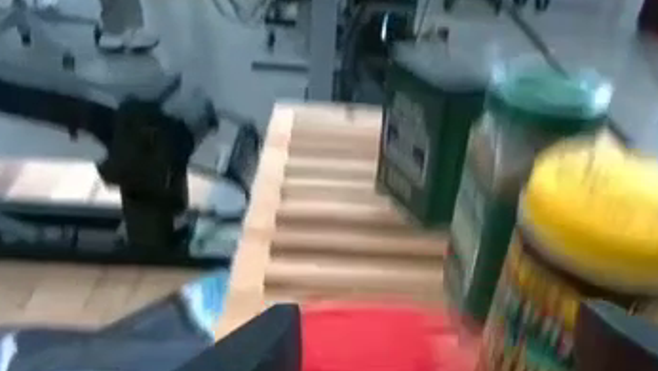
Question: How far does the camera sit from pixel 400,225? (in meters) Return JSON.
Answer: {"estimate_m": 0.329}

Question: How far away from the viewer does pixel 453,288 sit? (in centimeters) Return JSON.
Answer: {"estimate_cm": 26.2}

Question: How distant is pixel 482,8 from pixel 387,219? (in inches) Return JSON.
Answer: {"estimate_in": 186.3}

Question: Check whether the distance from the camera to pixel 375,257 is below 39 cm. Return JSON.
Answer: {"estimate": true}

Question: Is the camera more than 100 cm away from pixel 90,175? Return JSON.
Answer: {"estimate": false}

